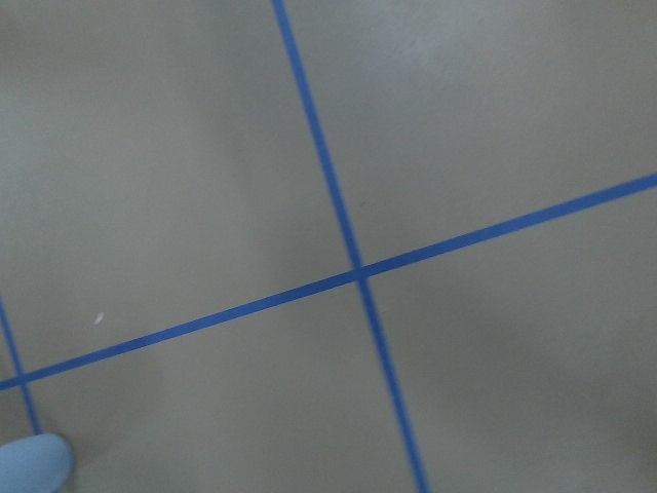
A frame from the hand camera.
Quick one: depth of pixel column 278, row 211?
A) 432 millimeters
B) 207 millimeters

A) 432 millimeters

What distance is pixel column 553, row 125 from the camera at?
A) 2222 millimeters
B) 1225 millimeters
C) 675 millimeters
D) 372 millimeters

D) 372 millimeters

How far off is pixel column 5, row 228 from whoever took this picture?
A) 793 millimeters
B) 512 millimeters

B) 512 millimeters

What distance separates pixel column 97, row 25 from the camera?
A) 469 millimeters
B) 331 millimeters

A) 469 millimeters

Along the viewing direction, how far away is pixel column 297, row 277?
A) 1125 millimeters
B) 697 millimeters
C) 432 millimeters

C) 432 millimeters

